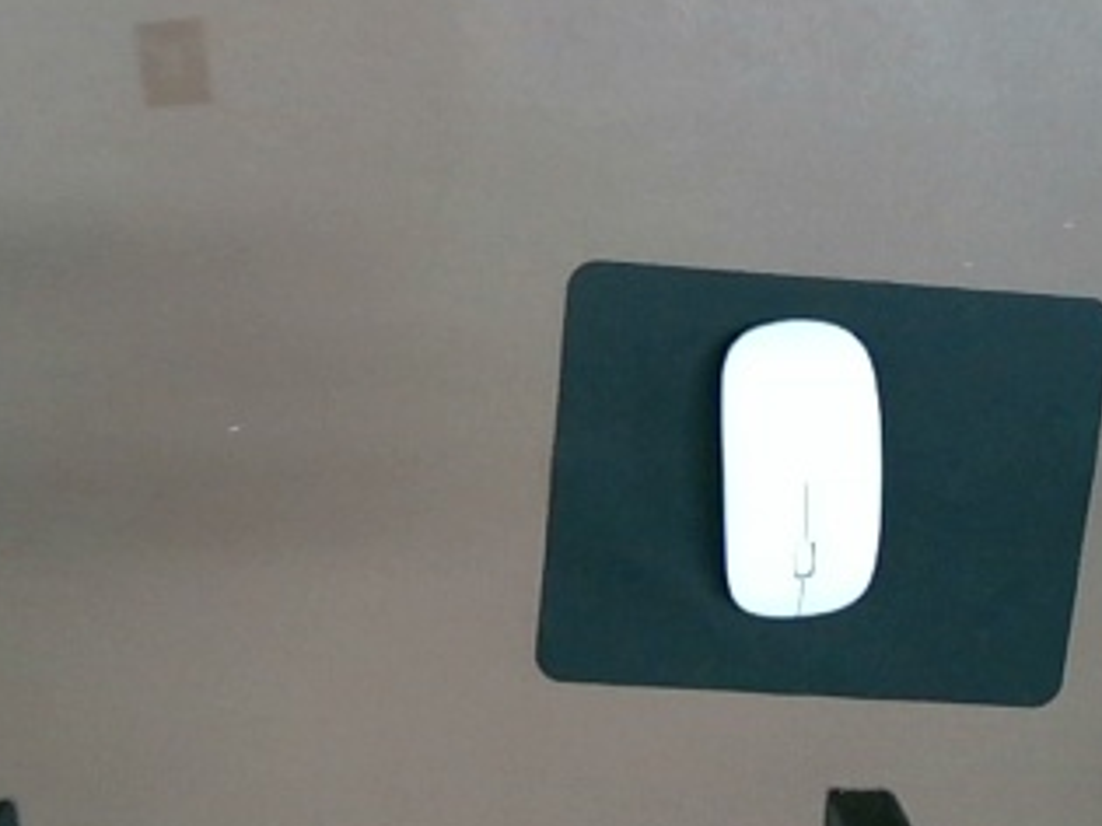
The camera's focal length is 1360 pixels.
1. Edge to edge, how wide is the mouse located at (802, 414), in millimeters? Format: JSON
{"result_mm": 59}
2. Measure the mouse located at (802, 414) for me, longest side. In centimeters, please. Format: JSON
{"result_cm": 11.2}
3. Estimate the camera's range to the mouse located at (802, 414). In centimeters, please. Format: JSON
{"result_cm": 49.6}
